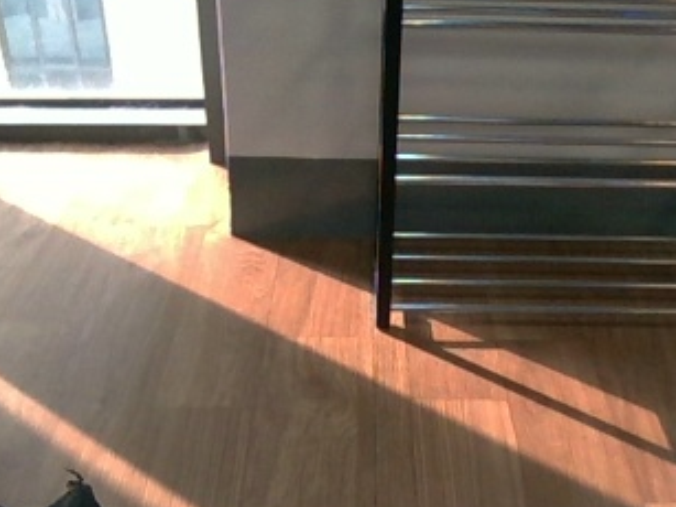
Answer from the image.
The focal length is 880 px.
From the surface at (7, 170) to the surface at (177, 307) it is 55.9 cm.
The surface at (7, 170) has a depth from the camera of 145.2 cm.
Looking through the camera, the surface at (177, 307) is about 105.3 cm away.
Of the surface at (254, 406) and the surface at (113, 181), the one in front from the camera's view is the surface at (254, 406).
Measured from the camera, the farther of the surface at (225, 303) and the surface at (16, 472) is the surface at (225, 303).
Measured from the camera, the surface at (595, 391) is 89.1 cm away.
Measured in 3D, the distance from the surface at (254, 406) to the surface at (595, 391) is 35.1 cm.
